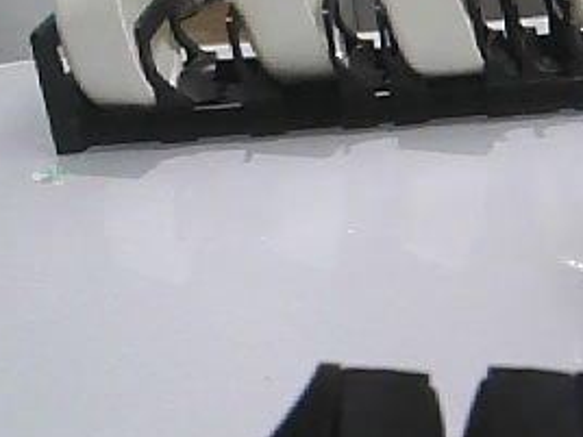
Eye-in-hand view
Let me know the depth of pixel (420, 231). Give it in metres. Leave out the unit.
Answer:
0.558
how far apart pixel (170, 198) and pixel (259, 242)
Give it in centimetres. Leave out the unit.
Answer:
8.7
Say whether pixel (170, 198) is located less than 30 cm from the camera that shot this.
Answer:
no
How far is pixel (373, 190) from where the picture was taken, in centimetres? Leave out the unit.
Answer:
61.4
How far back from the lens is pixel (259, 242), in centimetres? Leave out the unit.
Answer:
57.3
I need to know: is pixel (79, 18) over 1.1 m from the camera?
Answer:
no
